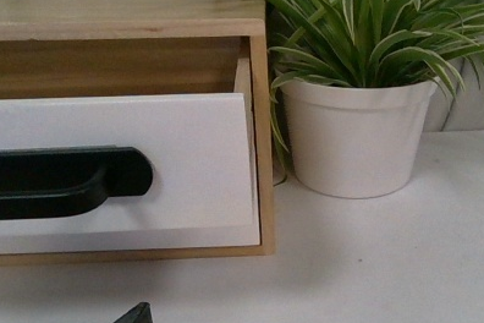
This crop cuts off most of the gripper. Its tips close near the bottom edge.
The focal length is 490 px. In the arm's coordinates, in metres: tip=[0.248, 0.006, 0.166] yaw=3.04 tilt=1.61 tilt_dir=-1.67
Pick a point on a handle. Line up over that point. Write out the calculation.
Handle: at (51, 181)
Where the gripper would land: below the image
Offset right in the image ≈ -0.141 m
Offset up in the image ≈ 0.149 m
Image right, in the arm's axes = (cos(yaw), sin(yaw)) = (cos(3.04), sin(3.04)) = (-0.995, 0.101)
Image up, in the arm's axes = (-sin(yaw), cos(yaw)) = (-0.101, -0.995)
Move = offset right · image right + offset up · image up = -0.141 · (-0.995, 0.101) + 0.149 · (-0.101, -0.995) = (0.125, -0.162) m
New position = tip + move = (0.248, 0.006) + (0.125, -0.162) = (0.373, -0.156) m
Length of the move = √(0.125² + (-0.162)²) = 0.205 m
Lined up already (within 0.02 m)? 0.205 ≥ 0.02, so no
